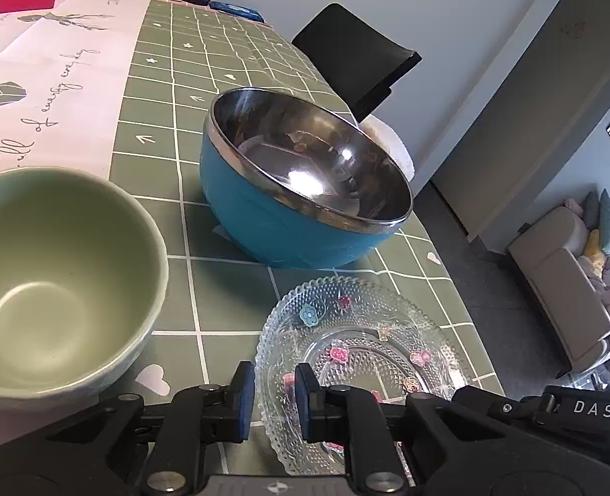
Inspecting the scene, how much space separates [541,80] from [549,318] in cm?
151.2

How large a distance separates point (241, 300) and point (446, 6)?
1.204 meters

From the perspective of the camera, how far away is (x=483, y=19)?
989 mm

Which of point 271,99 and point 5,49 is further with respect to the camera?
point 5,49

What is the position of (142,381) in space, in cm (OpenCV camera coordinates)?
(-6.8, 5.5, 13.8)

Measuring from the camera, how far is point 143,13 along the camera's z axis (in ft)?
1.685

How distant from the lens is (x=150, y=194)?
217mm

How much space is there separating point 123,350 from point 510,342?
2091 mm

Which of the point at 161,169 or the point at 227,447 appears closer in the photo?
the point at 227,447

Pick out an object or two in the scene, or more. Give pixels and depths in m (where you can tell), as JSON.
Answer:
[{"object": "clear glass plate", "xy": [367, 345]}, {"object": "blue steel-lined bowl", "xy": [300, 191]}, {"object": "black chair", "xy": [354, 64], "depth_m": 0.571}, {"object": "pale green bowl", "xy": [30, 280], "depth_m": 0.129}]

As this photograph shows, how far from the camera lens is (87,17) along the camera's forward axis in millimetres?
413

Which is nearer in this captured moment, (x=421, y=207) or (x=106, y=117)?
(x=106, y=117)

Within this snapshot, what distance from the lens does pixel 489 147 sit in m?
2.246

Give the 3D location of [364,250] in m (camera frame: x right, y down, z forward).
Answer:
(0.032, 0.001, 0.196)

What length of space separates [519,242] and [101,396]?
260.0 cm

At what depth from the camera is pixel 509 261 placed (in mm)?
2317

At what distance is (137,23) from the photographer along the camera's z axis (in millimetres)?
458

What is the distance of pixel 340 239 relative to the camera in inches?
6.92
